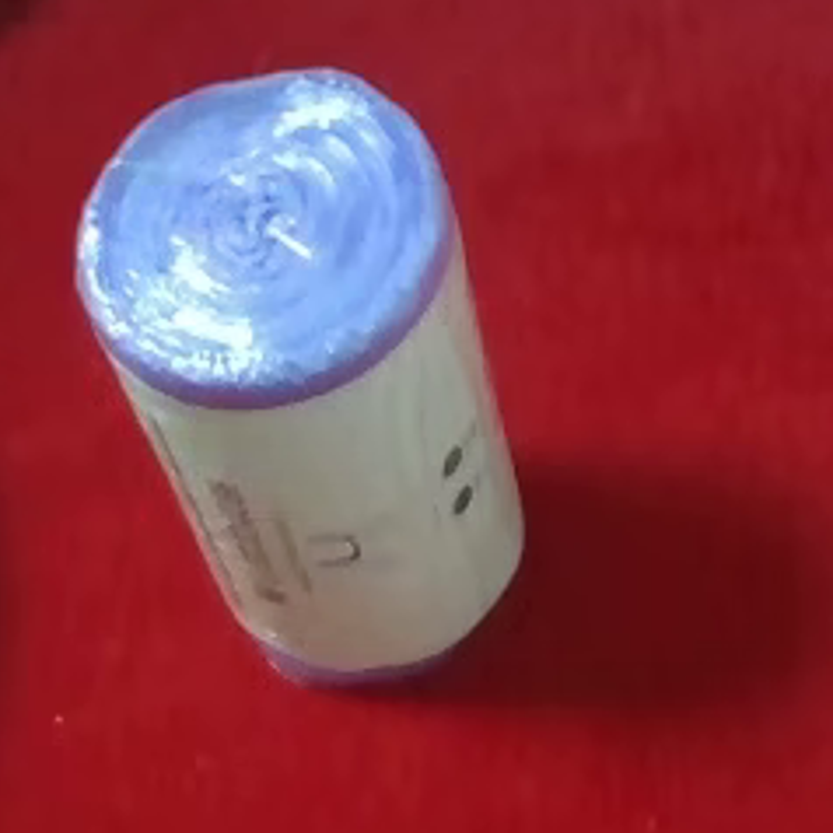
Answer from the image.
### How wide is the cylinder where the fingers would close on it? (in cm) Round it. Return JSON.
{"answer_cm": 6}

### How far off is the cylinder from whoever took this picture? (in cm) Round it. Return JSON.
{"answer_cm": 35}

